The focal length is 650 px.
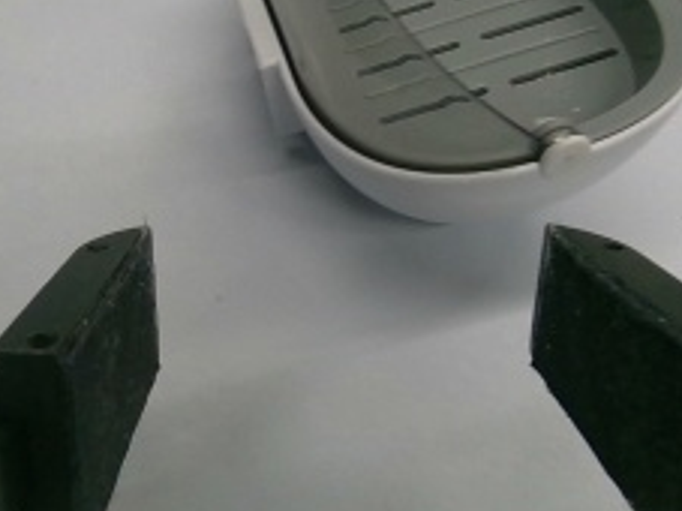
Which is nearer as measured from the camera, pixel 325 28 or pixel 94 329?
pixel 94 329

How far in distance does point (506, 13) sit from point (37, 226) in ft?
0.415

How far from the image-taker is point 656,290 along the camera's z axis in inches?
3.23

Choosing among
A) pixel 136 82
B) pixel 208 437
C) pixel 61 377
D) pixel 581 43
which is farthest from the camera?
pixel 136 82

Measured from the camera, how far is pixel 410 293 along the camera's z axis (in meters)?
0.159

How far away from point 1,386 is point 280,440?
7.6 centimetres

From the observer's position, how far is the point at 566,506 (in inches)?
5.40

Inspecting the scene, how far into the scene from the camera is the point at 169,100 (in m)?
0.180

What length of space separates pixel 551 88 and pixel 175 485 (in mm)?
117

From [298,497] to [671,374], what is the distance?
77 mm

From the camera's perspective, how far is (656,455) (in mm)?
77

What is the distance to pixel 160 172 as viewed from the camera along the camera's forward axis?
166 mm

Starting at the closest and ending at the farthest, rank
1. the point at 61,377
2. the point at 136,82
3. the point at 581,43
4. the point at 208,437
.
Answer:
the point at 61,377, the point at 208,437, the point at 581,43, the point at 136,82

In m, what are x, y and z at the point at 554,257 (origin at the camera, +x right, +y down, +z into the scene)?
(0.030, 0.000, 0.097)

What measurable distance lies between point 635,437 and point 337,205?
0.334 ft

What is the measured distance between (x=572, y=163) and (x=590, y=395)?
0.176ft

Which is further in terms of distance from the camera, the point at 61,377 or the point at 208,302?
the point at 208,302

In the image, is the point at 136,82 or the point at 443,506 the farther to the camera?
the point at 136,82

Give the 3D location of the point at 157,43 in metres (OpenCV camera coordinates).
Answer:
(-0.056, -0.065, 0.193)

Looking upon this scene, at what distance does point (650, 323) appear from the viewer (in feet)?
0.255

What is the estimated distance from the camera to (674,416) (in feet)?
0.244

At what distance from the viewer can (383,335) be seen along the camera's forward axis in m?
0.151

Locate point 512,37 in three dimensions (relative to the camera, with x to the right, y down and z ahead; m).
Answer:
(0.041, -0.053, 0.161)
